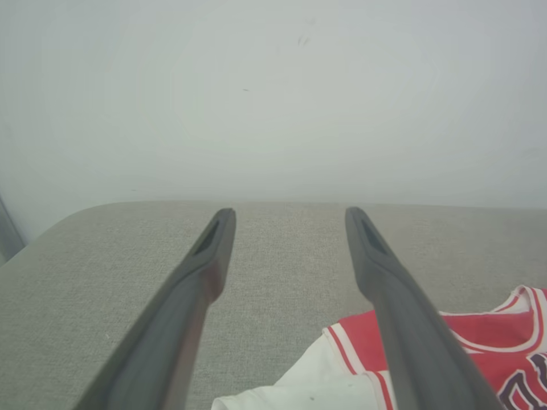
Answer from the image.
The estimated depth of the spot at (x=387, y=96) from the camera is 52.3 cm.
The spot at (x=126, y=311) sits 28.3 cm from the camera.
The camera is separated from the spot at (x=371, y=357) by 22.2 cm.
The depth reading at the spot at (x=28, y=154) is 63.6 cm.
